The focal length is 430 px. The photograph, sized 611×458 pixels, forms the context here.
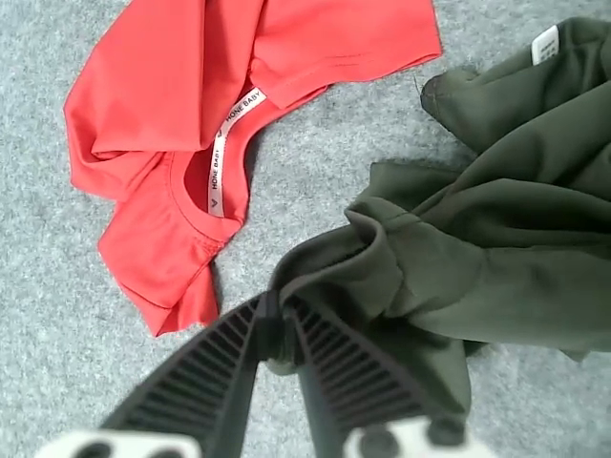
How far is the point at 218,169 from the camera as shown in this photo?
269mm

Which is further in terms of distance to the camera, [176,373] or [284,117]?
[284,117]

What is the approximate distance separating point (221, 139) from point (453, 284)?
6.30 inches

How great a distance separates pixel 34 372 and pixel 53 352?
0.97 inches

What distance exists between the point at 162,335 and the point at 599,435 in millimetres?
256

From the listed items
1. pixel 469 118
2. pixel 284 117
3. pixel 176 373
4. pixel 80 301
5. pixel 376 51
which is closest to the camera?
pixel 176 373

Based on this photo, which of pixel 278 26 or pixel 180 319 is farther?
pixel 180 319

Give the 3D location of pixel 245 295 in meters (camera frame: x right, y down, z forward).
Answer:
(-0.037, 0.041, 0.272)

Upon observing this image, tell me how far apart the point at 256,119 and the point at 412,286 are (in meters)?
0.138

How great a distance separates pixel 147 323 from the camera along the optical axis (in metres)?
0.271

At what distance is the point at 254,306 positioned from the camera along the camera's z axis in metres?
0.125

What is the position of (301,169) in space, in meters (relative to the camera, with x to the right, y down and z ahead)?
(-0.001, -0.037, 0.262)

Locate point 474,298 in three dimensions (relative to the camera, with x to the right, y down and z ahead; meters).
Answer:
(0.071, 0.028, 0.178)

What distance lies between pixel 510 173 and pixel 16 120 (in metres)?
0.352

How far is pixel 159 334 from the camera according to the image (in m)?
0.276

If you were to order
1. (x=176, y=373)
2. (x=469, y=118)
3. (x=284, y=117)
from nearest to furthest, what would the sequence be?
(x=176, y=373)
(x=469, y=118)
(x=284, y=117)

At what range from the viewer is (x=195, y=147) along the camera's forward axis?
0.745 ft

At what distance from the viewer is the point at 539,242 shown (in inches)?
7.36

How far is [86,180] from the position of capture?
26.8 cm

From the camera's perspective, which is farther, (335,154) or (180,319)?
(180,319)

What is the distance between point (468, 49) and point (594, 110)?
0.259 feet

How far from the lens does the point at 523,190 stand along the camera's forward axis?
18.4 cm

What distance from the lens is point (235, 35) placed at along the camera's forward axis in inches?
9.63
